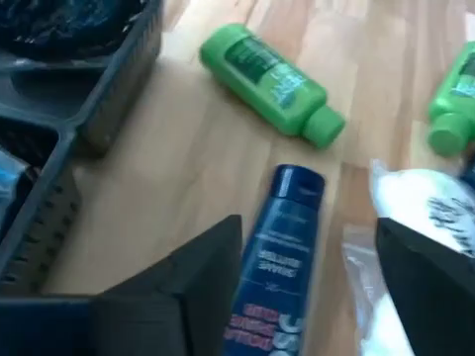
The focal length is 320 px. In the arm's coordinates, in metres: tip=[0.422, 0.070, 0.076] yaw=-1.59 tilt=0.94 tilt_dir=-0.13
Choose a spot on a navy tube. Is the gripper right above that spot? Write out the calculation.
Navy tube: pixel (278, 259)
Where the gripper would land: (288, 274)
Gap right in the image ≈ -0.005 m
Gap up in the image ≈ 0.006 m
Image right, in the arm's axes = (cos(yaw), sin(yaw)) = (cos(-1.59), sin(-1.59)) = (-0.019, -1.000)
Image up, in the arm's axes = (-sin(yaw), cos(yaw)) = (1.000, -0.019)
Move = gap right * image right + gap up * image up = -0.005 * (-0.019, -1.000) + 0.006 * (1.000, -0.019) = (0.006, 0.005) m
New position = tip + move = (0.422, 0.070) + (0.006, 0.005) = (0.428, 0.075) m
Distance to move = sqrt(0.006^2 + 0.005^2) = 0.008 m
Lined up (within 0.02 m)? 0.008 < 0.02, so yes
